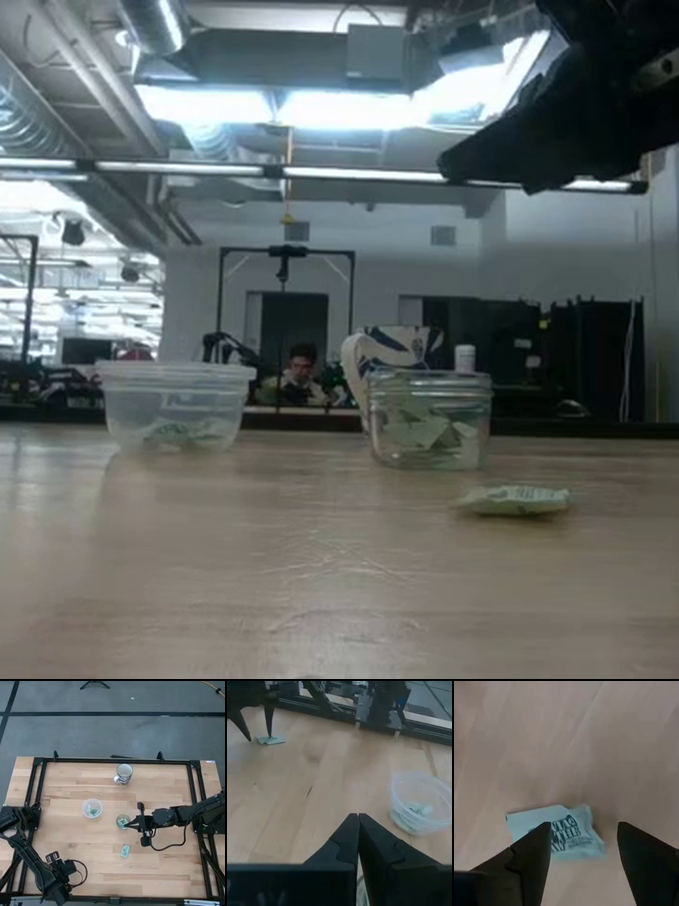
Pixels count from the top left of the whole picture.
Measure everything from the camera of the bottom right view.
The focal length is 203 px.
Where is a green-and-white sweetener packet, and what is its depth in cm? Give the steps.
Position in the image: (567, 838)
Opposite edges: (554, 805), (556, 859)
Size in the image = √((556 - 554)² + (859 - 805)²) = 54 px
Actual size ≈ 3.5 cm
Distance = focal length · actual size / size in the image = 203 · 3.5 / 54 = 13.2 cm
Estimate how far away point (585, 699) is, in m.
0.106
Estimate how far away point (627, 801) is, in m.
0.113
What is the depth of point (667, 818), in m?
0.111
